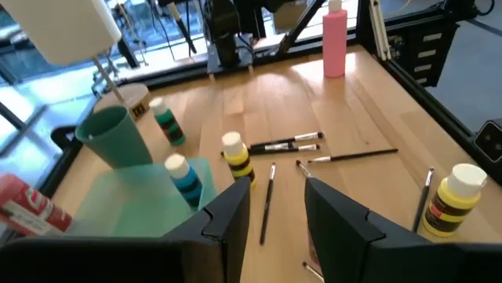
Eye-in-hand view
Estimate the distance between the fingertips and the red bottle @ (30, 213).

38.9 centimeters.

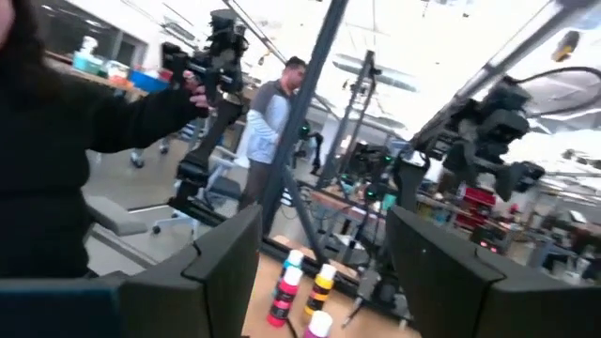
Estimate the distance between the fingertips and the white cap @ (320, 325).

35.1 centimeters.

